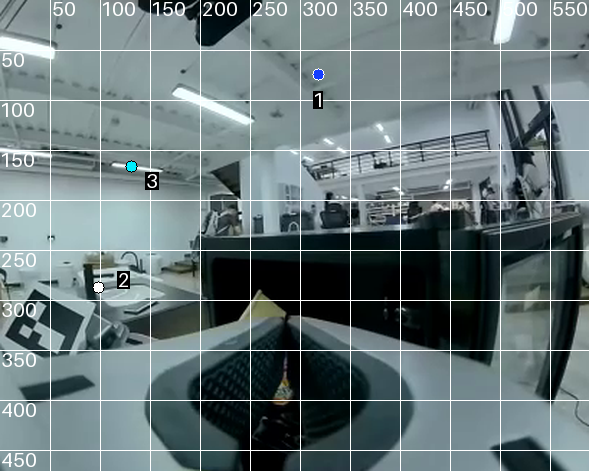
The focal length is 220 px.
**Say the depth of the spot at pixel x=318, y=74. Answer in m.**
around 2.22 metres

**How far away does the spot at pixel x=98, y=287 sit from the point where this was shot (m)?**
around 1.05 metres

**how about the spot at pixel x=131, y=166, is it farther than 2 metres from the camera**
yes

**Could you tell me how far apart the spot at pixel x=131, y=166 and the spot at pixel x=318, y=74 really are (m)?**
around 4.30 metres

